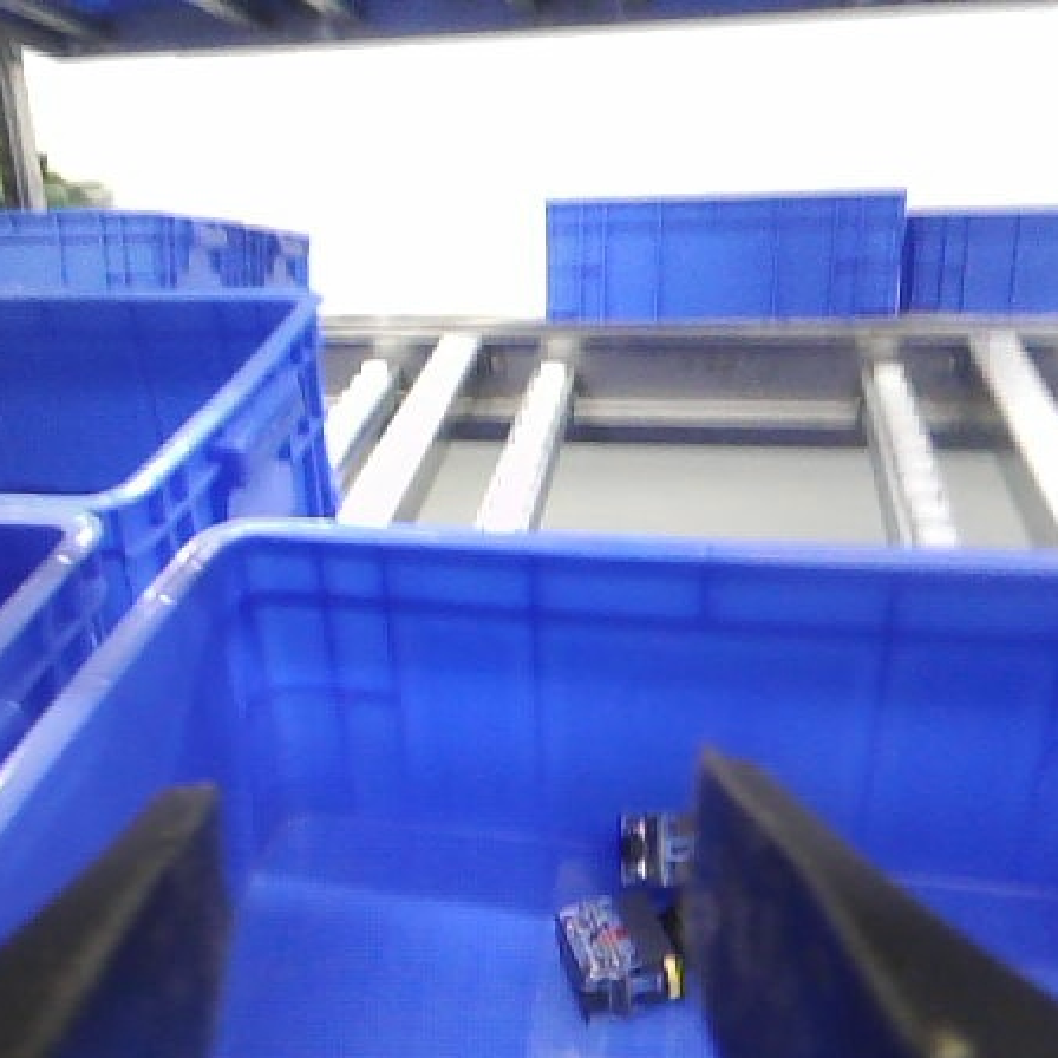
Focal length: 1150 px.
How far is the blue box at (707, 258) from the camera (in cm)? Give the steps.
True size ≈ 36.7 cm
Edges: (550, 262), (901, 254)
Size in pixels = √((901 - 550)² + (262 - 254)²) = 351 px
Depth = focal length · true size / size in pixels = 1150 · 36.7 / 351 = 120.2 cm
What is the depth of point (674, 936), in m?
0.449
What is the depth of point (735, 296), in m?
1.259
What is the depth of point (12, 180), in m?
1.958
